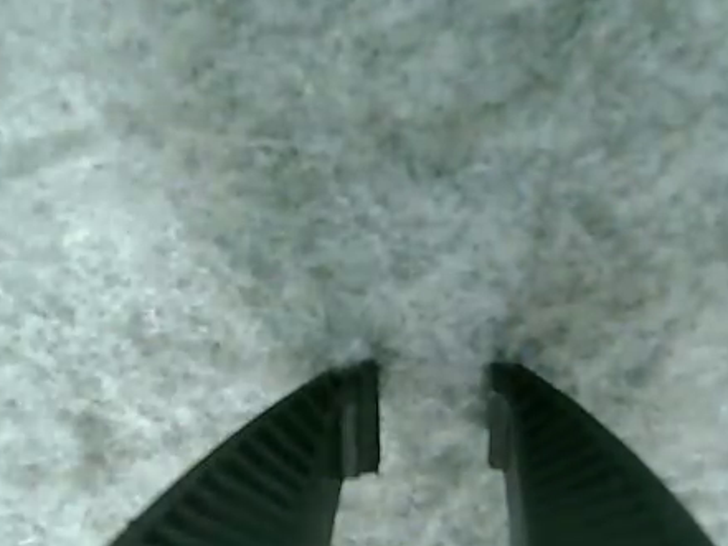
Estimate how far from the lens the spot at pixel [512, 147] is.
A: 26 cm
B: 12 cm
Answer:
B
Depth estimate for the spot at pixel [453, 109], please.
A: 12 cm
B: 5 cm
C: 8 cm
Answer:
A
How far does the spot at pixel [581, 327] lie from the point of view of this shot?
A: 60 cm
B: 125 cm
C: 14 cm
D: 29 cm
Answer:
C
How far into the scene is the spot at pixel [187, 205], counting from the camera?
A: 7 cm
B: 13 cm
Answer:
B
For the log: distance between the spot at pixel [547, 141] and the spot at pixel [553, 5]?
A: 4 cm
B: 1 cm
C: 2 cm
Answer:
C
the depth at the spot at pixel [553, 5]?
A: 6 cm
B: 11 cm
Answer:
B
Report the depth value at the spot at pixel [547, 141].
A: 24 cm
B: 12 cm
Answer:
B
